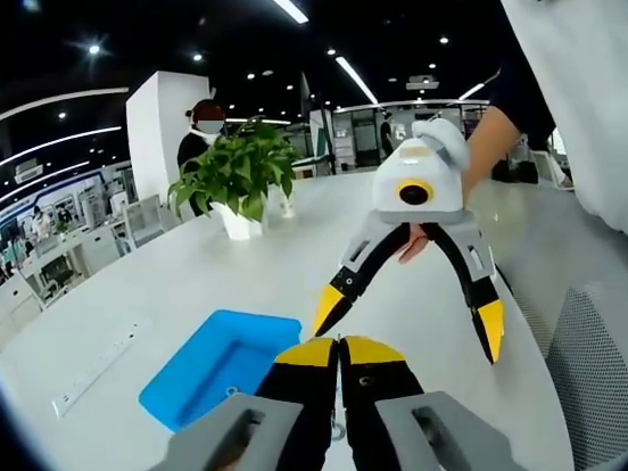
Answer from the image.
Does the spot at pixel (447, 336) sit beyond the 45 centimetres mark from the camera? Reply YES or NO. NO
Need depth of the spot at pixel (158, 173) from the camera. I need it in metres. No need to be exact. 2.62 metres
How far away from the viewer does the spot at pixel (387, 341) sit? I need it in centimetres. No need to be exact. 25 centimetres
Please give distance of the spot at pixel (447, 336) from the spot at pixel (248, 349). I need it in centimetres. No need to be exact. 24 centimetres
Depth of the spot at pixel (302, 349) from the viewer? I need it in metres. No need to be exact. 0.10 metres
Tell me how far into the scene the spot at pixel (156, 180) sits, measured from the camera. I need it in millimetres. 2672 millimetres
